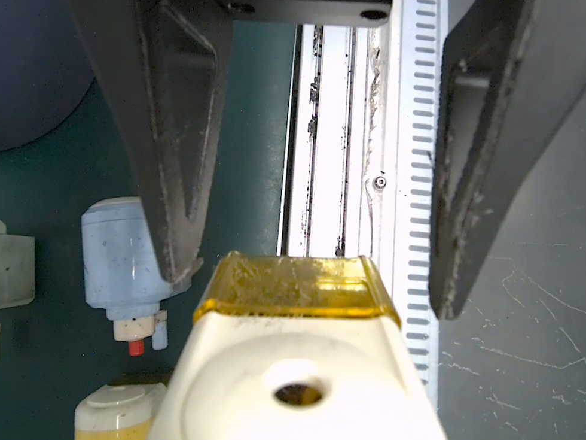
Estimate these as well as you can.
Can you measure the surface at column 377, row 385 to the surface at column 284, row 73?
0.324 m.
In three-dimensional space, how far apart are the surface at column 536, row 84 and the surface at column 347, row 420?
0.062 m.
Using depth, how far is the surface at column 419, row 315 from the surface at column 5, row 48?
0.336 m.
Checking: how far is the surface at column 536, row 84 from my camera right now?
0.071 m.
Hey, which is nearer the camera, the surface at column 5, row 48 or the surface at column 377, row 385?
The surface at column 377, row 385.
